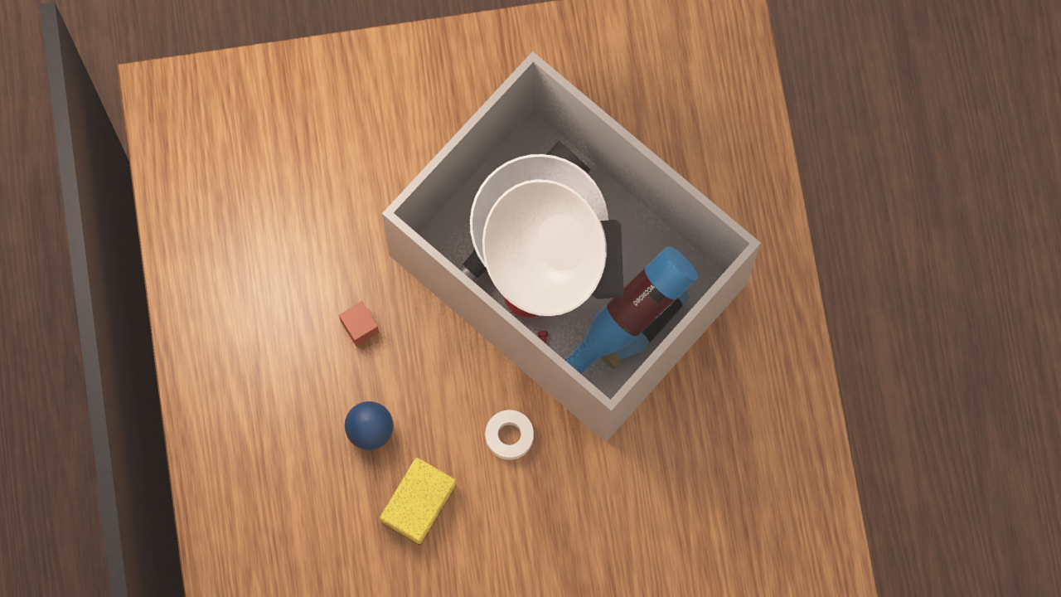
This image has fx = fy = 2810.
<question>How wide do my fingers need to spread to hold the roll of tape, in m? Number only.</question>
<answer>0.06</answer>
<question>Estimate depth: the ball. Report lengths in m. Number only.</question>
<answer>3.79</answer>
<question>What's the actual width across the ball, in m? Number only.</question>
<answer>0.07</answer>
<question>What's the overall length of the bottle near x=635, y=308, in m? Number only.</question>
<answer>0.22</answer>
